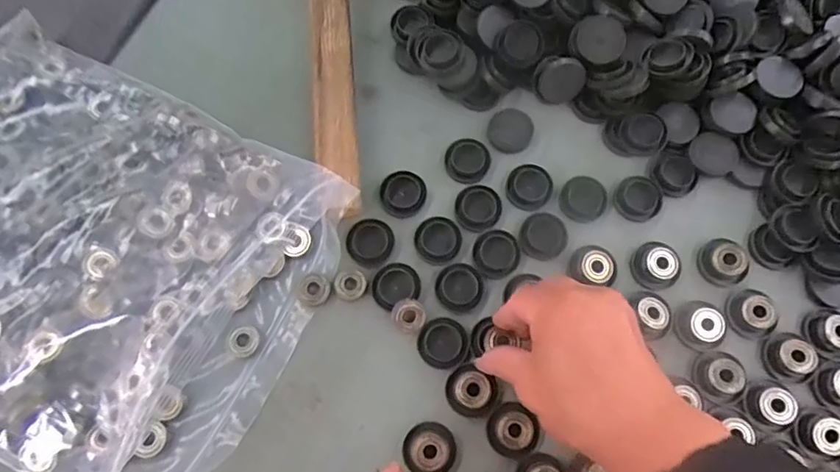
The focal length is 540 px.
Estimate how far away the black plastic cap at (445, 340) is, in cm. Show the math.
Edge pixels: (443, 317), (443, 369)
Physical span ~ 3.3 cm
Apparent span = 369 - 317 = 52 px
Distance from the camera = focal length * physical span / apparent span = 540 * 3.3 / 52 = 34.3 cm
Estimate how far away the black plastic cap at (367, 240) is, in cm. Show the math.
Edge pixels: (345, 243), (394, 243)
Physical span ~ 3.3 cm
Apparent span = 394 - 345 = 49 px
Distance from the camera = focal length * physical span / apparent span = 540 * 3.3 / 49 = 36.4 cm
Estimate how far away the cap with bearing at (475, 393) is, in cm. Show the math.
Edge pixels: (447, 378), (494, 406)
Physical span ~ 3.3 cm
Apparent span = sqrt((494 - 447)**2 + (406 - 378)**2) = 55 px
Distance from the camera = focal length * physical span / apparent span = 540 * 3.3 / 55 = 32.4 cm
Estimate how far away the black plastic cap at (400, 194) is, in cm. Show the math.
Edge pixels: (379, 194), (427, 194)
Physical span ~ 3.3 cm
Apparent span = 427 - 379 = 48 px
Distance from the camera = focal length * physical span / apparent span = 540 * 3.3 / 48 = 37.1 cm
